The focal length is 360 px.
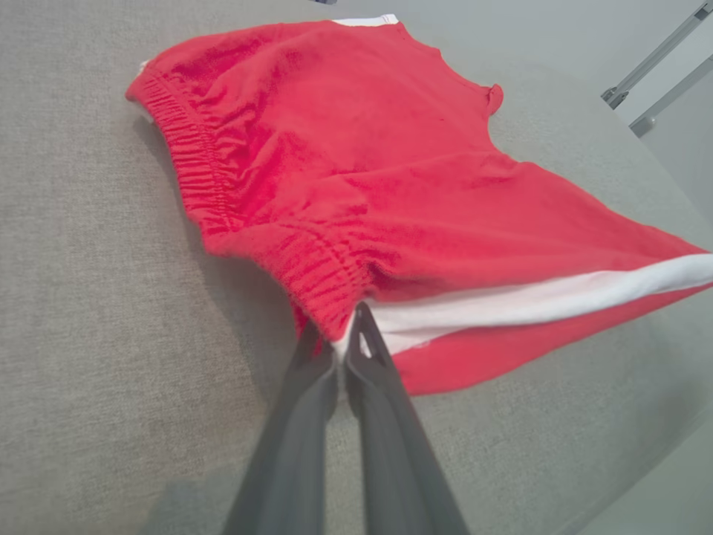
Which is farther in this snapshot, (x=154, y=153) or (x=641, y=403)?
(x=641, y=403)

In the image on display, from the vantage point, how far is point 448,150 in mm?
275

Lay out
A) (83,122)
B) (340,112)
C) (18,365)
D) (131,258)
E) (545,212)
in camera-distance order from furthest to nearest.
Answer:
(545,212)
(340,112)
(83,122)
(131,258)
(18,365)

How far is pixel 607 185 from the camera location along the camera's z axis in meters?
0.40

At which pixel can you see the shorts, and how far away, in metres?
[357, 163], 0.222 metres

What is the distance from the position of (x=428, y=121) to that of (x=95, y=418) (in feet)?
0.90

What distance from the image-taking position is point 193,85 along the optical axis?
18.5 cm

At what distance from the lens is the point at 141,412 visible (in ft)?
0.44

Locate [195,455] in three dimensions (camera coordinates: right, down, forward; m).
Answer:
(-0.062, 0.073, 0.136)

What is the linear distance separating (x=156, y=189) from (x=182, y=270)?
46mm

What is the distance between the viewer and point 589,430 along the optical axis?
224mm

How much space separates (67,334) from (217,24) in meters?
0.24

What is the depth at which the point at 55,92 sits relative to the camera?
0.598 ft

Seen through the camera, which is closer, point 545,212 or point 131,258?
point 131,258

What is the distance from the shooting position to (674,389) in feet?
0.92

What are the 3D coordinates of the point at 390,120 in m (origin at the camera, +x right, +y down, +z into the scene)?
(0.024, -0.104, 0.262)

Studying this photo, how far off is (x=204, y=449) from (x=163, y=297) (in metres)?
0.07

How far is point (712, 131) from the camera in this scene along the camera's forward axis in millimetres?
926
